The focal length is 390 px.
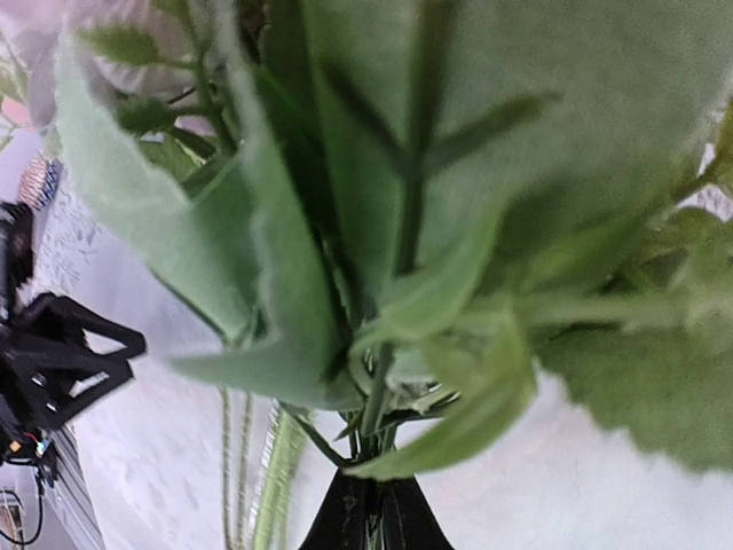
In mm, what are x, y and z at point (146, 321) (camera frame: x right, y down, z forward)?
(-191, 42, 297)

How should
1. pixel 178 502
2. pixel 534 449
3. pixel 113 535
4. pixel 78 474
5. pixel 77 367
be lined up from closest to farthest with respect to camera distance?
1. pixel 534 449
2. pixel 77 367
3. pixel 178 502
4. pixel 113 535
5. pixel 78 474

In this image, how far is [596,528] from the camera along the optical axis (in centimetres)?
12.7

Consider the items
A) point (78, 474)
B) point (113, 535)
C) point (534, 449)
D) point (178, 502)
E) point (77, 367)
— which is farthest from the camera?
point (78, 474)

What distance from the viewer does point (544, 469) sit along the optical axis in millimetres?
144

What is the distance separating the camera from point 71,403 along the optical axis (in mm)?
188

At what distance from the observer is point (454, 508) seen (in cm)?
15.8

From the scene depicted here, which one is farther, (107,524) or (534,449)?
(107,524)

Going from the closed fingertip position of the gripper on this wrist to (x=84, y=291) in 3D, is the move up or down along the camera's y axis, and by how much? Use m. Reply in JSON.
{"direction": "up", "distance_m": 0.030}

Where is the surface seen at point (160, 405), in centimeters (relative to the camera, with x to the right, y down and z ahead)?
(-16.6, 10.6, 27.0)

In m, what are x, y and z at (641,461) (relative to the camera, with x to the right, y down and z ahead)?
(0.117, 0.081, 0.125)

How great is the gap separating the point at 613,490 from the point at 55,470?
63.0 centimetres

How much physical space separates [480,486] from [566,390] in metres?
0.059

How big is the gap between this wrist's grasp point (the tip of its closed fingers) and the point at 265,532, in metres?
0.164

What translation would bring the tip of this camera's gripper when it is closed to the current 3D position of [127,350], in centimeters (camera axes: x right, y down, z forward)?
(-16.1, -0.1, 12.9)

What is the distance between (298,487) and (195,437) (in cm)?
9.8

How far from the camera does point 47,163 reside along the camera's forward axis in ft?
1.663

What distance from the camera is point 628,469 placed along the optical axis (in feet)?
0.418

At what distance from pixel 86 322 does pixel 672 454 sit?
0.336 metres

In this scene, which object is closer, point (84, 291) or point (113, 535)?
point (113, 535)

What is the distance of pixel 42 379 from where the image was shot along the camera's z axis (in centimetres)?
17.6

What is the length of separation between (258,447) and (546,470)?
16.5 centimetres

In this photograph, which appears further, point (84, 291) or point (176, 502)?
point (84, 291)

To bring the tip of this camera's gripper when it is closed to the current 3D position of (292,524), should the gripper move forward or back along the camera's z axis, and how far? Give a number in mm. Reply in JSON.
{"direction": "forward", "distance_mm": 101}

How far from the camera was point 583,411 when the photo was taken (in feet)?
0.467

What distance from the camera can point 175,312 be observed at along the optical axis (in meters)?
0.278

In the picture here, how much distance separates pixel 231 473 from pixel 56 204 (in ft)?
1.960
